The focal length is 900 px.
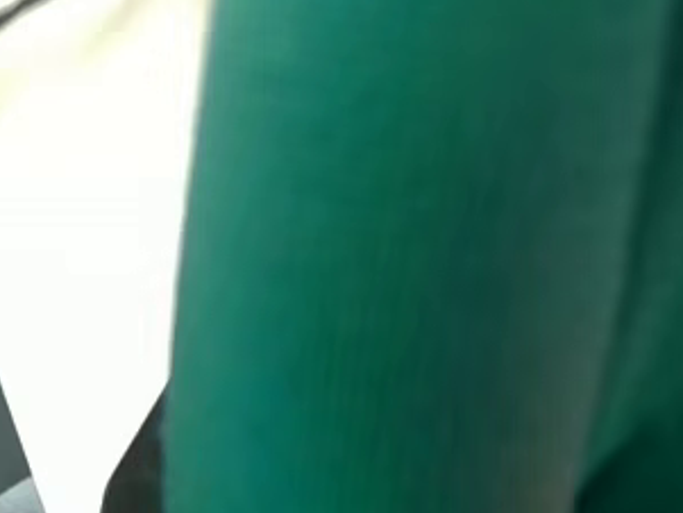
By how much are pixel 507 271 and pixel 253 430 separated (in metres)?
0.017

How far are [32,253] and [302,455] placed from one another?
30.6cm

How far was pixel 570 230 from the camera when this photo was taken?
5.5 cm

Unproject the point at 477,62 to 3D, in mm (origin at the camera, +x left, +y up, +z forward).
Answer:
(-8, 11, 51)

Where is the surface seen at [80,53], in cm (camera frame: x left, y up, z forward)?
(11.9, 9.3, 39.7)

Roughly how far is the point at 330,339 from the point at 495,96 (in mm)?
17

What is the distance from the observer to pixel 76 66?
1.290ft

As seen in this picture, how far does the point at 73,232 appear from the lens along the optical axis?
1.108ft

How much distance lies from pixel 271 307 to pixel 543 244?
1.6cm

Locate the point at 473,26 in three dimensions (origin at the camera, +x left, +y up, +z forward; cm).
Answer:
(-0.7, 1.3, 5.1)

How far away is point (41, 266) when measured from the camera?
0.330m

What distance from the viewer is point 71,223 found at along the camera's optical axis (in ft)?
1.118

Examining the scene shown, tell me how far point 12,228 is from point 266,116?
12.55 inches

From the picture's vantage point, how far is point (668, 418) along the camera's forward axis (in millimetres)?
63

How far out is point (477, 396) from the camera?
0.053 m

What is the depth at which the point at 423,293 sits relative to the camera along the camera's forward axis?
0.168 ft

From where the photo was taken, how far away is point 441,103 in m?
0.051
